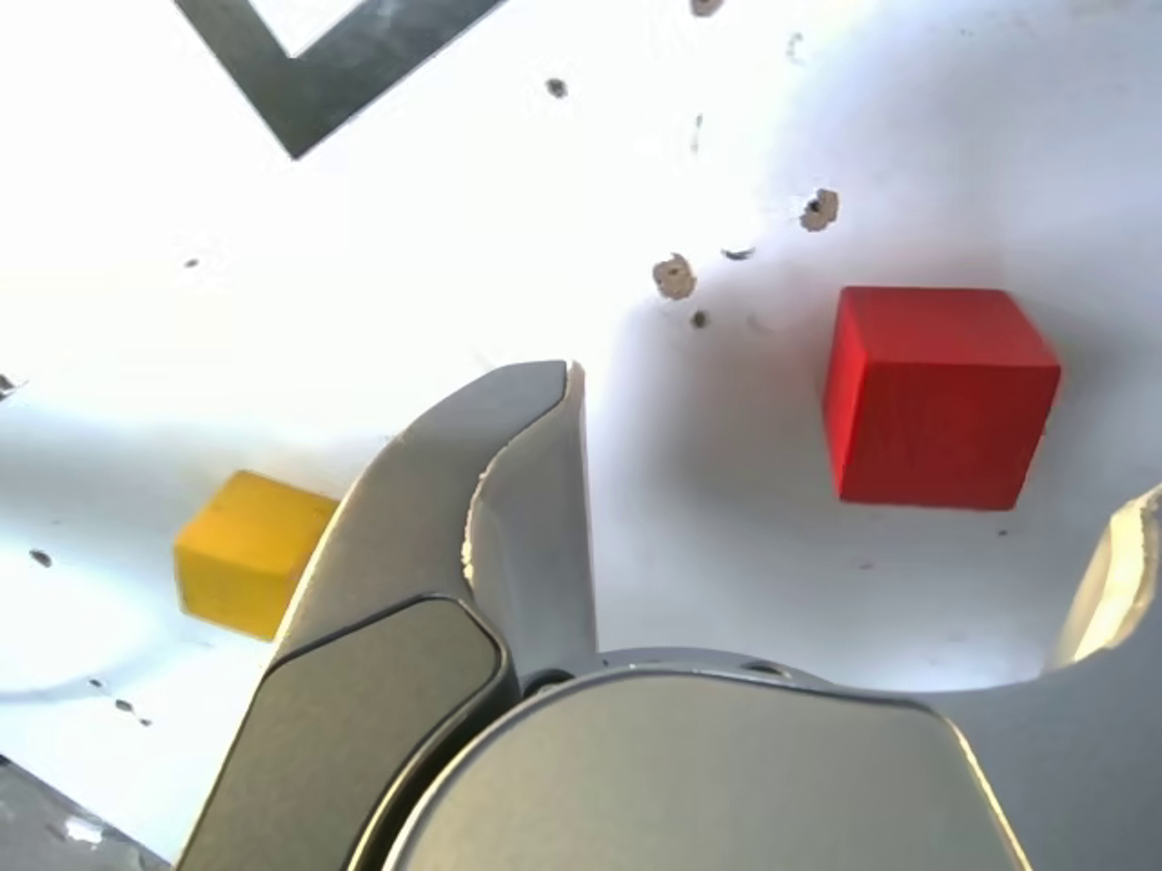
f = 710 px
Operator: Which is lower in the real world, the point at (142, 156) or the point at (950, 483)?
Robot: point at (142, 156)
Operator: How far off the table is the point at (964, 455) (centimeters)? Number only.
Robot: 4.2
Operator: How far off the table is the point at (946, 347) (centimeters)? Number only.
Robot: 3.4
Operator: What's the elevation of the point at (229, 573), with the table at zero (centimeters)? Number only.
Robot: 3.9
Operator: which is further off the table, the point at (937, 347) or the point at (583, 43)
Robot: point at (937, 347)
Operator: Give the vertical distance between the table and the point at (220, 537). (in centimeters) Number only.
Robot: 3.1
